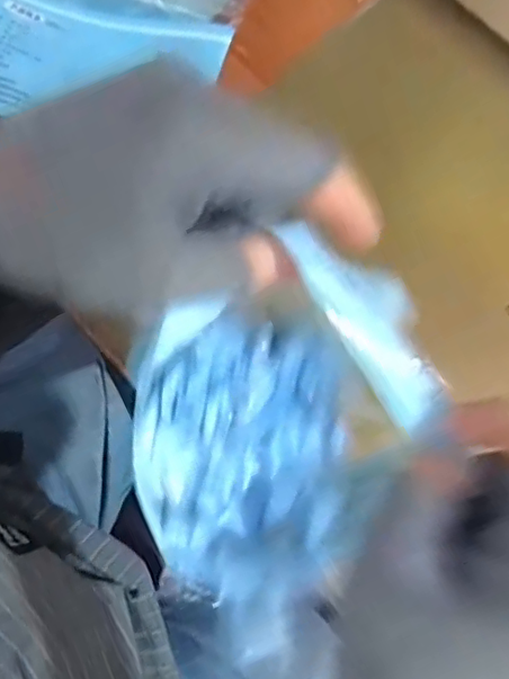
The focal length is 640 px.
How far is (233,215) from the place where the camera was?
200 millimetres

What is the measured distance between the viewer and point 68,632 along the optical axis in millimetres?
367

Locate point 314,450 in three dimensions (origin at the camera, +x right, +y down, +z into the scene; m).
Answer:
(0.020, 0.043, 0.240)

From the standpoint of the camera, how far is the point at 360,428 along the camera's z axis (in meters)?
0.237

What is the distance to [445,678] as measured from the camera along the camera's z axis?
0.191 meters

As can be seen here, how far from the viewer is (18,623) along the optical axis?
0.337 m

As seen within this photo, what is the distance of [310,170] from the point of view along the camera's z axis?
0.190 m

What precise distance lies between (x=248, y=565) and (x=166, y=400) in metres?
0.068

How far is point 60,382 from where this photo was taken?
1.592ft

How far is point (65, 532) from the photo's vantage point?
0.429m

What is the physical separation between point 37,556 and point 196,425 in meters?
0.231

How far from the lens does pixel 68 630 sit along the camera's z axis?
1.206 ft

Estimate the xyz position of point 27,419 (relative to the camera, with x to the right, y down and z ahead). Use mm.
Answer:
(-179, 64, 477)

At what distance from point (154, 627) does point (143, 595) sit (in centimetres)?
2.3

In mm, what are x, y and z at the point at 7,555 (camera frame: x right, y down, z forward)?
(-155, 136, 374)
